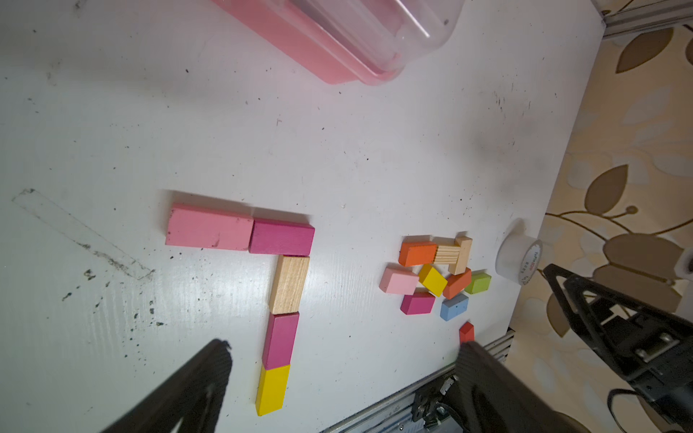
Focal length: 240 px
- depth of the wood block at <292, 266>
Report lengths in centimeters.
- about 24.6 centimeters
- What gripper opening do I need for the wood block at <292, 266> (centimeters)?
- about 3.2 centimeters
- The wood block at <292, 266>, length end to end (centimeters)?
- about 5.9 centimeters
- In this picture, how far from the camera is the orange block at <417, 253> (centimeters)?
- about 34.3 centimeters
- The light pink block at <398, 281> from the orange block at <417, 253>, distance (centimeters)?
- about 4.6 centimeters
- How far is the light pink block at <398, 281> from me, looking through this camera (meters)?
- about 0.337 meters
